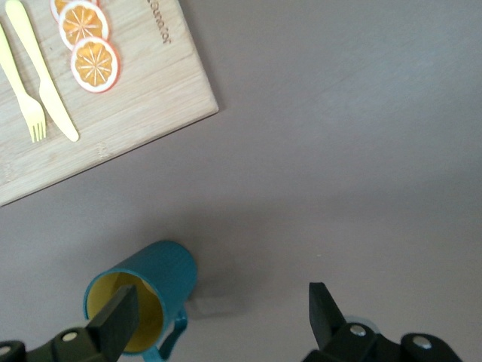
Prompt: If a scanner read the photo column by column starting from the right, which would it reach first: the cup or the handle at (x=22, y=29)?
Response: the cup

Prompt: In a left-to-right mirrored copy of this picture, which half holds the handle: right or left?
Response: right

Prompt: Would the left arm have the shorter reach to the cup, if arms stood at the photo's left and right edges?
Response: yes

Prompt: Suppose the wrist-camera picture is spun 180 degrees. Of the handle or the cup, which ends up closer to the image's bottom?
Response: the handle

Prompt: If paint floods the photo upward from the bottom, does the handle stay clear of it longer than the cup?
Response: yes

